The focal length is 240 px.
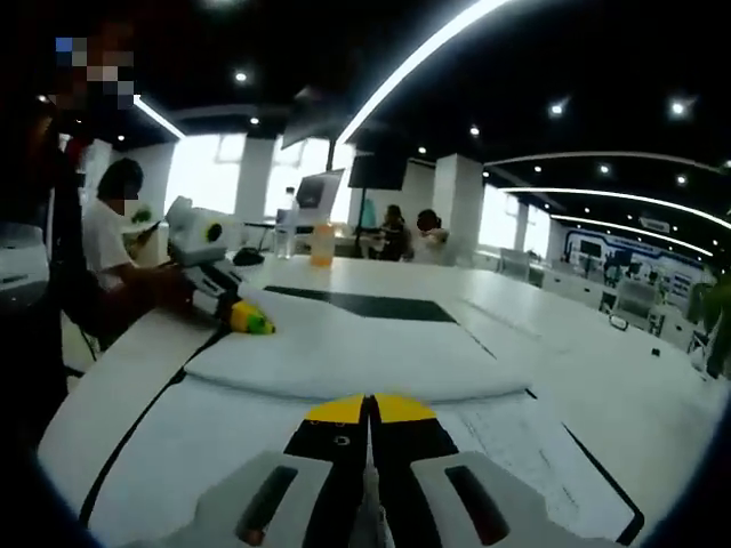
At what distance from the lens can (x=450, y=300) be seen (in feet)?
1.624

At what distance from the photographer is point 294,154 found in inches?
157.86

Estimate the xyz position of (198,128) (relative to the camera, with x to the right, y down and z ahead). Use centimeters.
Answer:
(-337.2, -301.7, 314.1)

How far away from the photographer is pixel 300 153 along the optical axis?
13.247ft

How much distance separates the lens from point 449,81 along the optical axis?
2.121 m

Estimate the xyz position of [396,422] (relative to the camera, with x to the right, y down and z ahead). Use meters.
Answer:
(0.011, 0.055, 0.083)

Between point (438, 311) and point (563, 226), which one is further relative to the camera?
point (563, 226)

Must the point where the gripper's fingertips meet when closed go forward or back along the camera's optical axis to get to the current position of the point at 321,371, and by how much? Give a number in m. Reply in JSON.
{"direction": "forward", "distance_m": 0.064}

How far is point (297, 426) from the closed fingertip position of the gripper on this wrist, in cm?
6.8

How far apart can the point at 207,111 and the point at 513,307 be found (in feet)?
15.322

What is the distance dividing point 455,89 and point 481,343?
11.055 feet

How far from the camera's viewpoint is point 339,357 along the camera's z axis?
0.218 metres

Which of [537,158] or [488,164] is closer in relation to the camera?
[537,158]

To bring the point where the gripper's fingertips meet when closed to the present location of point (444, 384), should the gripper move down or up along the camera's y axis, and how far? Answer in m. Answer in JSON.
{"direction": "down", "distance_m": 0.035}

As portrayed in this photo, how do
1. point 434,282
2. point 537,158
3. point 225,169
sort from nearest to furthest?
point 434,282, point 537,158, point 225,169

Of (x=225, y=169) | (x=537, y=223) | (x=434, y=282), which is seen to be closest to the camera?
(x=434, y=282)

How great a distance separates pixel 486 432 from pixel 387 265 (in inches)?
29.21

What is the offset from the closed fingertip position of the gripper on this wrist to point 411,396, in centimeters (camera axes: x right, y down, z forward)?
(2.2, 3.5, 4.4)

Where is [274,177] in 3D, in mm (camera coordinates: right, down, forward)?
(-1777, -1952, 4007)

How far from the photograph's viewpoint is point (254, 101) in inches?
105.79

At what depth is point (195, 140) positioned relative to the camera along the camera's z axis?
3264 mm

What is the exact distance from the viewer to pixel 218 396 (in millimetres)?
135

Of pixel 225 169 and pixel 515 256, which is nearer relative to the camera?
pixel 515 256

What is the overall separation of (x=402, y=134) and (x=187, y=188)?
423.9 centimetres

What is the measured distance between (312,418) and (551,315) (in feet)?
1.954

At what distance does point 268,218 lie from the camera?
414.5cm

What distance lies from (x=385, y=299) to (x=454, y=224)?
411.3 cm
